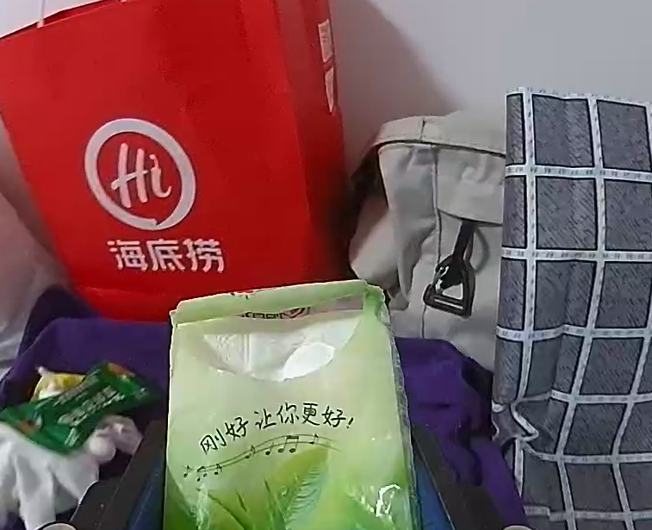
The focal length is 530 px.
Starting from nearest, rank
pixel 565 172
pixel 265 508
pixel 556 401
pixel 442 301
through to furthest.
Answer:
pixel 265 508, pixel 565 172, pixel 556 401, pixel 442 301

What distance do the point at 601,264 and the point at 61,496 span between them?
0.337 meters

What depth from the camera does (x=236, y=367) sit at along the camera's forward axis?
112 millimetres

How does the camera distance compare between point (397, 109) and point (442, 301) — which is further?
point (397, 109)

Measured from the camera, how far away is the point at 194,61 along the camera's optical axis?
0.950ft

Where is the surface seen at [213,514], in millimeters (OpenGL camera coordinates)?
(-21, -47, -91)

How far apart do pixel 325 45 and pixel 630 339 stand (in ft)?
0.895

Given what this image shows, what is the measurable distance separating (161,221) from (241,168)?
0.252ft

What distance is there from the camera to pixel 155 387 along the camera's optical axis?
1.245ft

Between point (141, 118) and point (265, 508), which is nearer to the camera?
point (265, 508)

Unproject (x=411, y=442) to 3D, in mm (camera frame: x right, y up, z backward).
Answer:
(18, -36, -103)

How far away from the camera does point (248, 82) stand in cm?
29.4

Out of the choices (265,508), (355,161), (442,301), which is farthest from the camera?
(355,161)

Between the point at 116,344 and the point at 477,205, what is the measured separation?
28.9 centimetres

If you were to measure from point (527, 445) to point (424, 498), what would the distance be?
0.724ft

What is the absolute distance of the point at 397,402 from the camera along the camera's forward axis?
107 millimetres

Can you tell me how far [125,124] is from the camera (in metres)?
0.319

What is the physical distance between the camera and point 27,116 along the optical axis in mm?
329

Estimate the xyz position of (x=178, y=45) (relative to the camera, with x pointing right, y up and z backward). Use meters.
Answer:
(-0.084, 0.130, -0.285)

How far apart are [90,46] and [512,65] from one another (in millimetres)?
307

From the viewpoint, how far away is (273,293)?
0.124m

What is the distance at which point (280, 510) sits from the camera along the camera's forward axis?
92mm

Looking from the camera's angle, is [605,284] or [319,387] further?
[605,284]
